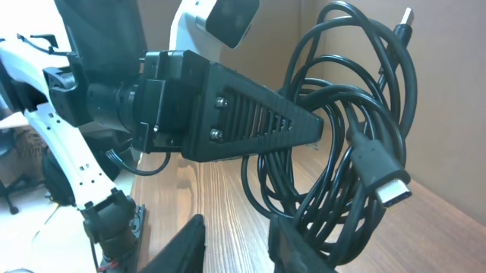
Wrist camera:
<question>Do I correct left or right to get aligned with the smaller plug at [383, 175]?</question>
<answer>Right.</answer>
<question>up or down, end-effector frame, gripper line to the smaller plug at [383, 175], how far</question>
<answer>Up: 2.1 cm.</answer>
<question>Depth to the smaller plug at [383, 175], please.</question>
<answer>8.9 cm.</answer>
